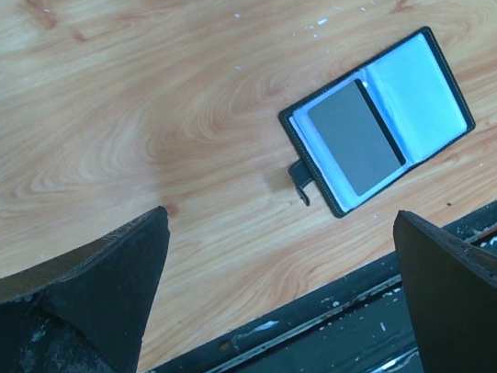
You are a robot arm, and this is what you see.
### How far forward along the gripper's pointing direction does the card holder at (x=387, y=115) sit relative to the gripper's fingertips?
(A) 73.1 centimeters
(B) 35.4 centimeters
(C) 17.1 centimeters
C

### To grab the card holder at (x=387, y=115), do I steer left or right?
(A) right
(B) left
A

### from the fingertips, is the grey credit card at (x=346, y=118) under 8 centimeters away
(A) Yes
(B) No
B

